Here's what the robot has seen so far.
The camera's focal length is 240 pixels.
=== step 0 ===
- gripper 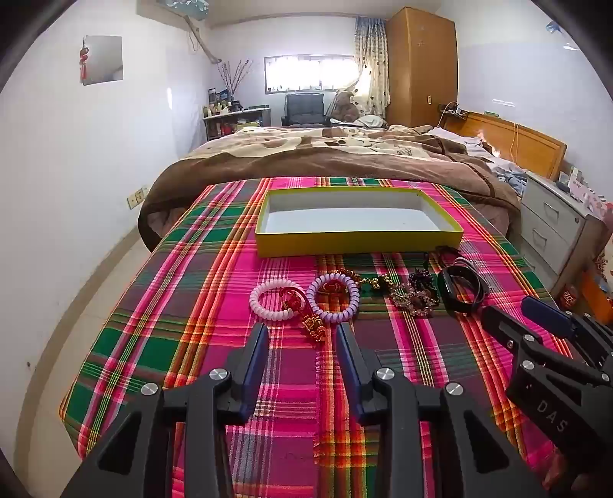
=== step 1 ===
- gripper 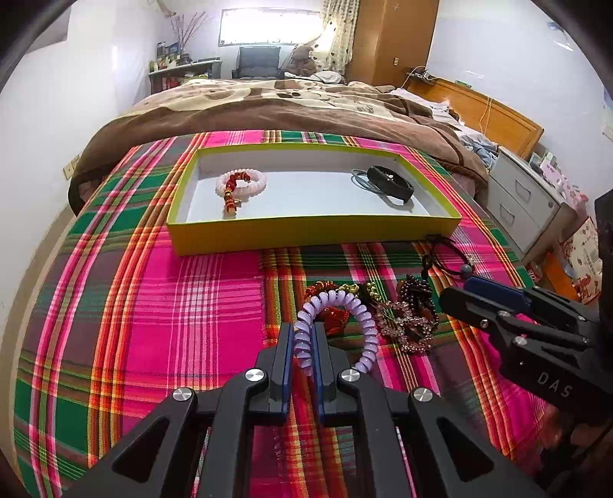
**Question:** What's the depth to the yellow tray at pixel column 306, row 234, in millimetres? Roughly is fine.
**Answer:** The distance from the camera to the yellow tray at pixel column 306, row 234 is 182 mm.

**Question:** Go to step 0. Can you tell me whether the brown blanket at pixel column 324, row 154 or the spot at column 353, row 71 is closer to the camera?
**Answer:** Of the brown blanket at pixel column 324, row 154 and the spot at column 353, row 71, the shallower in depth is the brown blanket at pixel column 324, row 154.

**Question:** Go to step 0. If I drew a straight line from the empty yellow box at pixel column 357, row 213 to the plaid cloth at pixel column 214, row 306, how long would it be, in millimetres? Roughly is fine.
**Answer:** From the empty yellow box at pixel column 357, row 213 to the plaid cloth at pixel column 214, row 306 it is 260 mm.

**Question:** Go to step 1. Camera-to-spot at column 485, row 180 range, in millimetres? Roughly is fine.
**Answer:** From where the picture was taken, the spot at column 485, row 180 is about 779 mm away.

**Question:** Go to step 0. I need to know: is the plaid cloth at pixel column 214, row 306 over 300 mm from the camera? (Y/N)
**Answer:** N.

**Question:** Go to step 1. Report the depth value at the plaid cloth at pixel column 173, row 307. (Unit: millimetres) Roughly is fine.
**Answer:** Relative to the camera, the plaid cloth at pixel column 173, row 307 sits at a depth of 144 mm.

